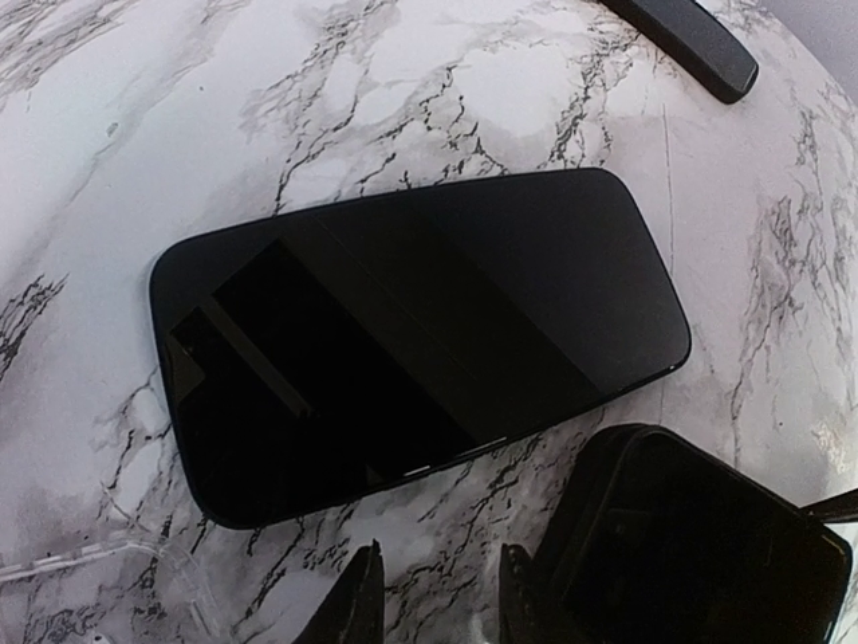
Looking down the gripper's axis, the fingertips are behind the black phone located at x=689, y=34 by 17cm.
In the left-right direction, the black phone located at x=689, y=34 is displaced from the claw by 14cm right.
In the gripper's frame, the black phone located at x=689, y=34's up/down displacement from the approach line is 16cm up.
